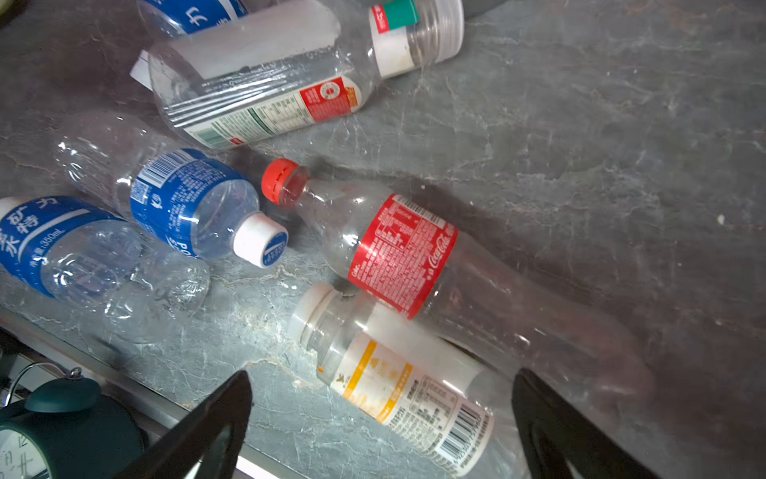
To line up with the red-labelled bottle at (402, 252), should the gripper head left or head right?
Answer: right
As seen in the picture, which way should the gripper move horizontally to make room between itself and the yellow-labelled bottle at (414, 398)?
Answer: left
So if the arm pushes the gripper 40 mm forward, do the fingertips end up past the red-labelled bottle at (402, 252) or not? (yes/no)
Answer: no
Which vertical direction in image space decreases the gripper's distance from the yellow-labelled bottle at (414, 398)?
Answer: down
Vertical direction only, in the image: which way is the yellow-labelled bottle at (414, 398) from the red-labelled bottle at (402, 252), up or down?
Answer: down
